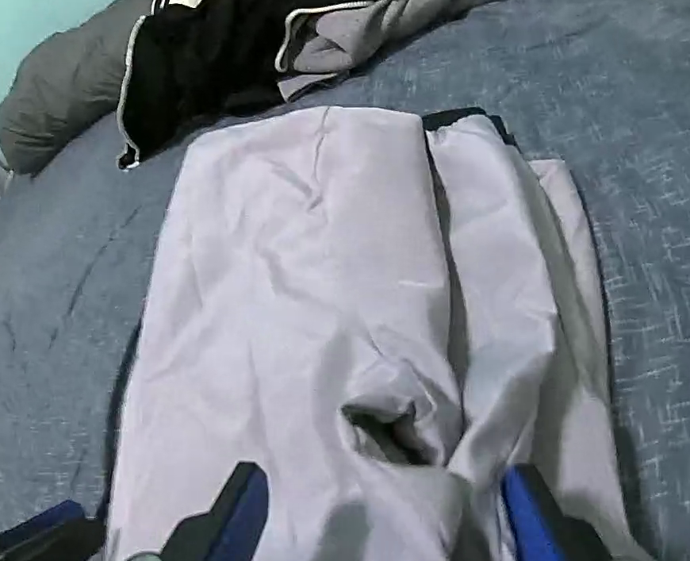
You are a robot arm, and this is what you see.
The real-world distance between the point at x=238, y=169 and the point at x=655, y=492 is approximately 27.0 cm.
Measured in 3D, the distance from the point at x=174, y=448 to the point at x=5, y=391 is 40.7 cm.
The depth of the point at x=238, y=169 is 27.7 cm.
As the crow flies, the point at x=638, y=196 to the point at x=31, y=208 is 100.8 cm.
The point at x=638, y=196 has a depth from the camera of 23.9 cm.
Along the camera's viewing axis, the point at x=630, y=218 is 23.3 cm out.
The distance between the lens and the point at x=655, y=492 is 15.0 cm.
